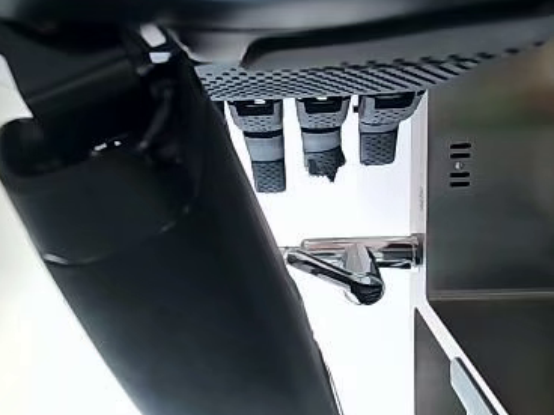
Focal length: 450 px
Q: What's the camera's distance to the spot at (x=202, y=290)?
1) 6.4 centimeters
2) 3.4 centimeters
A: 1
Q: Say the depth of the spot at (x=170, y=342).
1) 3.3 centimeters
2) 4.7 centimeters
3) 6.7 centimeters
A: 3
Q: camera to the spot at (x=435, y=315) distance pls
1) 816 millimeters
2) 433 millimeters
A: 2
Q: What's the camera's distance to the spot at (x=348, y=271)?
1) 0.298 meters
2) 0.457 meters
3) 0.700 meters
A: 2
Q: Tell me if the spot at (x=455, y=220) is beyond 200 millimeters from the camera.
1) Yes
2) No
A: 1
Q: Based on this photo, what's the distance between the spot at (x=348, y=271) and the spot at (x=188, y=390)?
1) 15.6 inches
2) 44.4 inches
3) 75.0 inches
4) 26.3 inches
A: 1
